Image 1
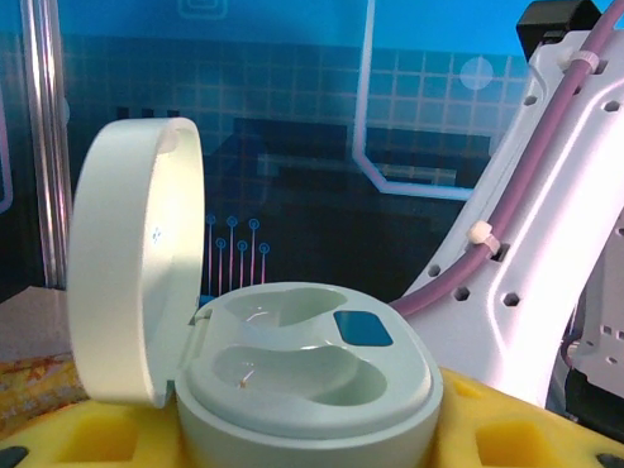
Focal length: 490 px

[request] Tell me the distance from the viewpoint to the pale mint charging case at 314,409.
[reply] 5.9 cm from the camera.
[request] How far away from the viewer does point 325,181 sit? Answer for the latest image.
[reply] About 74.9 cm from the camera.
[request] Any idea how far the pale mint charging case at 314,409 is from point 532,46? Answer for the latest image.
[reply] I'd say 24.7 cm.
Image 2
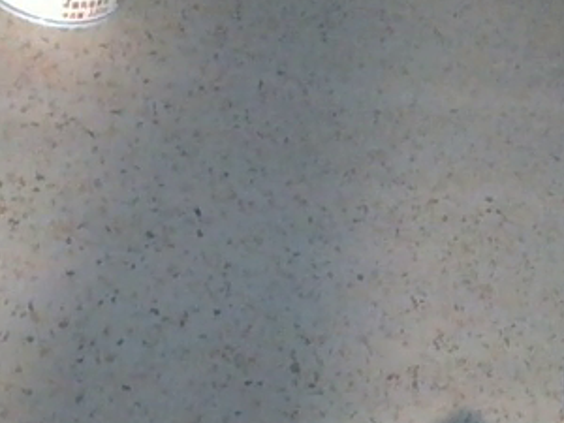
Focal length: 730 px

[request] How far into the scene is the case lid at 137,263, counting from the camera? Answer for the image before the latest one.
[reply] Depth: 5.2 cm.
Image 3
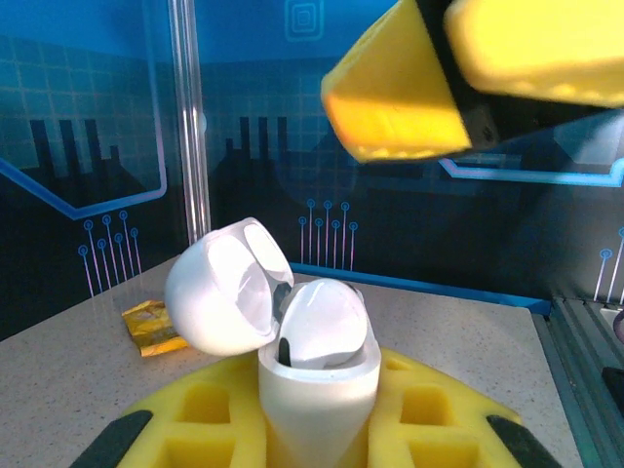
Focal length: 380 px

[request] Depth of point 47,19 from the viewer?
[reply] 54.1 cm from the camera.
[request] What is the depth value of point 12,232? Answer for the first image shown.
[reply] That's 75.4 cm.
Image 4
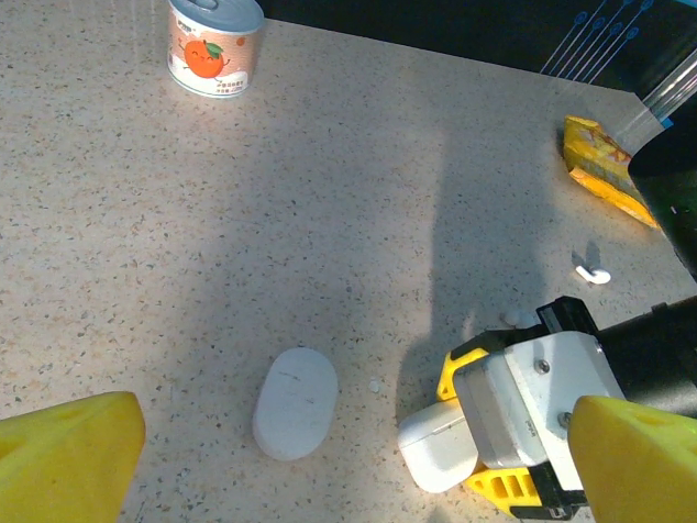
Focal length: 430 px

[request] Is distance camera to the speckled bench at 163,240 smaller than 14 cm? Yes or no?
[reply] No.
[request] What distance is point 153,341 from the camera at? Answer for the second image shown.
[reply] Roughly 28.1 cm.
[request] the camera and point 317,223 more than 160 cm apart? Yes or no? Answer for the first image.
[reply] No.
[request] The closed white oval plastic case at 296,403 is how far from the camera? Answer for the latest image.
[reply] That's 22.7 cm.
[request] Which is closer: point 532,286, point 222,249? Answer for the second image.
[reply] It's point 222,249.
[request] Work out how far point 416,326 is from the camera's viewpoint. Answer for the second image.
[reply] About 32.9 cm from the camera.
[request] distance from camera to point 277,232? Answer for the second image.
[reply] 33.8 cm from the camera.
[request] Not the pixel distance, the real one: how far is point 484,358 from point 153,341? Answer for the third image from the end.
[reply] About 15.2 cm.
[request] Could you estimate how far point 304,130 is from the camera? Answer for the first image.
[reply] I'd say 73.2 cm.
